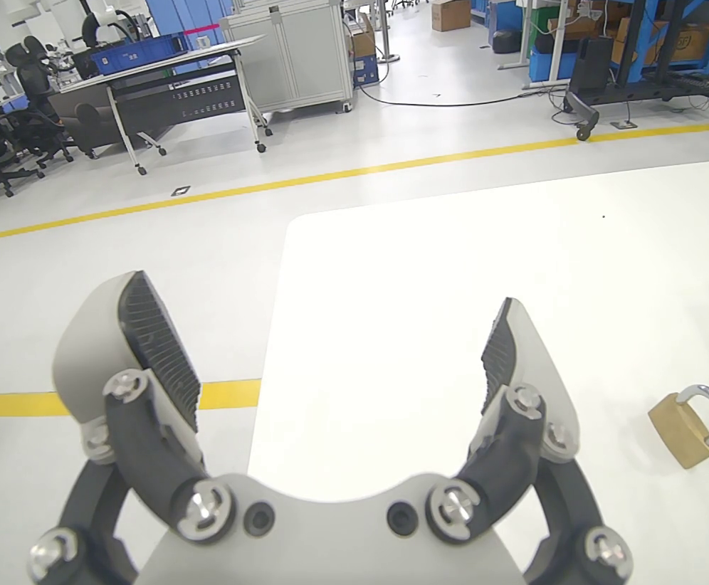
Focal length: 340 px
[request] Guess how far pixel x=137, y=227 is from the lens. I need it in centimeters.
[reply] 203.1 centimeters.
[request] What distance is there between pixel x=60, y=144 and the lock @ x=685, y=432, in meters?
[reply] 4.906 meters.
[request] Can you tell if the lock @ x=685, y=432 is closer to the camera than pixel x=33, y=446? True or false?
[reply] True.
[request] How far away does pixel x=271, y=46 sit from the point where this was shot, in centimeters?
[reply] 254.8 centimeters.
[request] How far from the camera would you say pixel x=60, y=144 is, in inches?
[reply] 131.5 inches.
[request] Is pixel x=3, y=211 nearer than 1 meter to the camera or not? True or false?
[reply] False.
